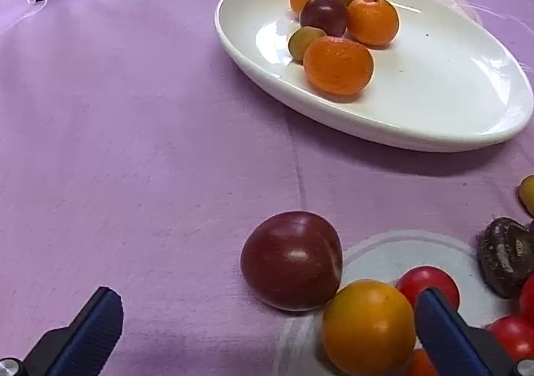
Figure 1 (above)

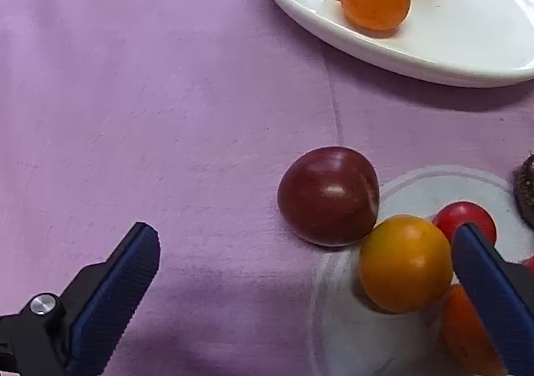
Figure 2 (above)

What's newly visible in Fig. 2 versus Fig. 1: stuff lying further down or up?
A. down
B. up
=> A. down
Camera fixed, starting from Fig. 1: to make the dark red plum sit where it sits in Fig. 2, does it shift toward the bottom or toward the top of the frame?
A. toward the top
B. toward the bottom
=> A. toward the top
